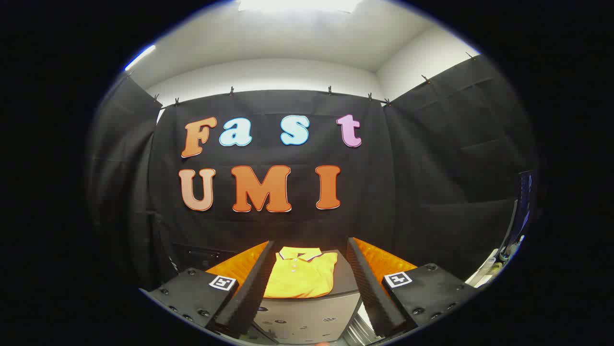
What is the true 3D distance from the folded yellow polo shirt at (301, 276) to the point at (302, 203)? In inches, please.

About 24.2 inches apart.

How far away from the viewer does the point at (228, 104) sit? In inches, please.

It's roughly 40.6 inches from the lens.

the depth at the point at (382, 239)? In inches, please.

Looks like 42.8 inches.

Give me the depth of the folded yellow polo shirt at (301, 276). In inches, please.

Close to 15.7 inches.

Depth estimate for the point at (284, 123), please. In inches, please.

I'd estimate 42.3 inches.

